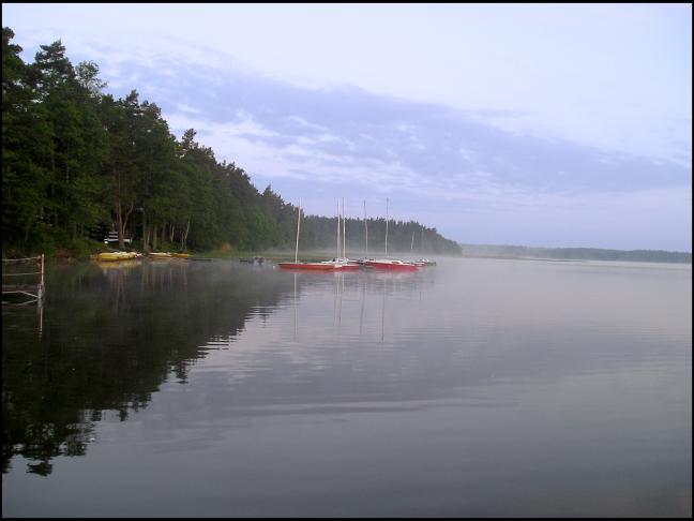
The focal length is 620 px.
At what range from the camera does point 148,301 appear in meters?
29.2

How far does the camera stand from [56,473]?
807cm

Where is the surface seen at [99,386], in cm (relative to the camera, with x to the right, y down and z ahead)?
(-498, 253, 1252)

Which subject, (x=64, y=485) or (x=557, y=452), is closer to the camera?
(x=64, y=485)

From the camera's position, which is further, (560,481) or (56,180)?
(56,180)

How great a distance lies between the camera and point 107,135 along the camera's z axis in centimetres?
6594

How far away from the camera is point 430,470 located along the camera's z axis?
340 inches

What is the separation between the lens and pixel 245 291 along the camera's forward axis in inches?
1518

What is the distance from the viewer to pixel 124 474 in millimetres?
8101

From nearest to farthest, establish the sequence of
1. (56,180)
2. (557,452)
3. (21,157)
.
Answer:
(557,452) < (21,157) < (56,180)

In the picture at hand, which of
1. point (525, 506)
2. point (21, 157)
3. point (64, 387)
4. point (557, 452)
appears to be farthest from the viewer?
point (21, 157)

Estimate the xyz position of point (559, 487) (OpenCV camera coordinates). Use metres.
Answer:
(2.78, 2.96, 8.16)

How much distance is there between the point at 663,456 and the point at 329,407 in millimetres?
5653

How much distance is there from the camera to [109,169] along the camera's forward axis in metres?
76.2

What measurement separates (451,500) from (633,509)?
2.19m

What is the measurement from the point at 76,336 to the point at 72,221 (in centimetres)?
4463

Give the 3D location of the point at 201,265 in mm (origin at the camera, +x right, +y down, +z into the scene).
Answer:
(-16763, 559, 72062)

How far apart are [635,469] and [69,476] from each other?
25.4 ft

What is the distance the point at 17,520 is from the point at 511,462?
638 centimetres

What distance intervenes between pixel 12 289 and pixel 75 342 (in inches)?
387

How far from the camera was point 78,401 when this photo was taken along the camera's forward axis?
11.4 m

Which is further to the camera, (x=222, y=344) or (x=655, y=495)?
(x=222, y=344)

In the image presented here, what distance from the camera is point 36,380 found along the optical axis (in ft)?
41.8
